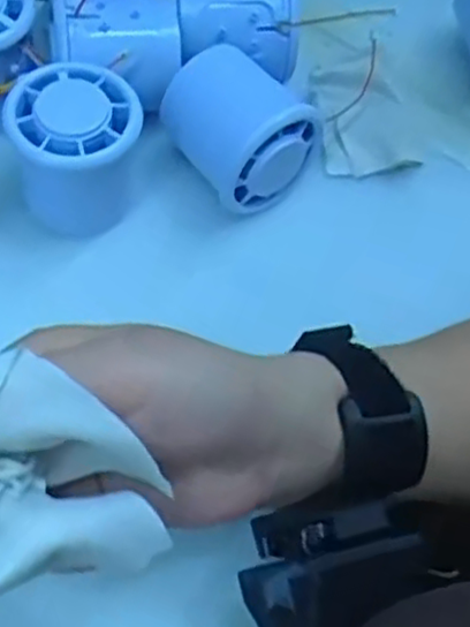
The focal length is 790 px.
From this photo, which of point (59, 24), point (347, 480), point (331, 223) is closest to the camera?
point (347, 480)

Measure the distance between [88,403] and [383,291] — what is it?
23.5cm

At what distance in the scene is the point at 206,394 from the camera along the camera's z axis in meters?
0.211

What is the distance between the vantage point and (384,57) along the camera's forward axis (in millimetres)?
414

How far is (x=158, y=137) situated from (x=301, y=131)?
67 mm

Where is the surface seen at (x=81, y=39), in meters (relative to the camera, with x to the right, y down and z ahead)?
(-0.068, -0.120, 0.346)

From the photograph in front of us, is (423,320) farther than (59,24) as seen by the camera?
Yes

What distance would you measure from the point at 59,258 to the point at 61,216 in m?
0.020

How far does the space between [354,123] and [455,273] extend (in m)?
0.089

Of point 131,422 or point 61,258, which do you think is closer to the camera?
point 131,422

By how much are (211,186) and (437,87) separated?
142 mm

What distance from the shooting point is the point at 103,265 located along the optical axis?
0.366 meters

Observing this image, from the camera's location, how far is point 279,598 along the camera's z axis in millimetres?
251

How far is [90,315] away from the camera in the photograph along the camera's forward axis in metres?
0.368

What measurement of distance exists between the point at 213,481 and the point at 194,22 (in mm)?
234

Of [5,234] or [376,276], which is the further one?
[376,276]

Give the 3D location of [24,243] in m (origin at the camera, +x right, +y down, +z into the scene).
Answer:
(-0.096, -0.032, 0.355)

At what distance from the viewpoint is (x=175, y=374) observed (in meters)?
0.207

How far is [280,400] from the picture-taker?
0.232 metres

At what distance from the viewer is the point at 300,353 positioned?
25.6cm

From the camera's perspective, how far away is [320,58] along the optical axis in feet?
1.353

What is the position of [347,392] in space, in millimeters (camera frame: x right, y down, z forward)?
(35, 25, 249)

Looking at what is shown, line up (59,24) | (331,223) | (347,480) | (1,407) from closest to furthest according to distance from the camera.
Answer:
1. (1,407)
2. (347,480)
3. (59,24)
4. (331,223)
